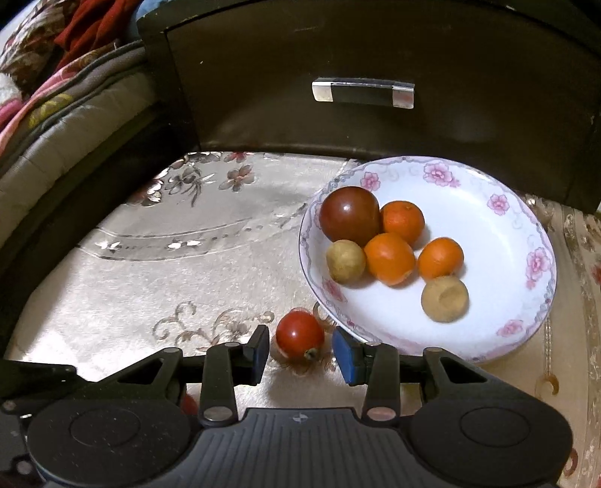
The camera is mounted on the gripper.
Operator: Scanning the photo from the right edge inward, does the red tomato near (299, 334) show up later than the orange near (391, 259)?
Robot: Yes.
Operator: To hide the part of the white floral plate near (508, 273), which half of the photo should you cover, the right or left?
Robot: Right.
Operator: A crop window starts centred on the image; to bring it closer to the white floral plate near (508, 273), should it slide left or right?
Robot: Right.
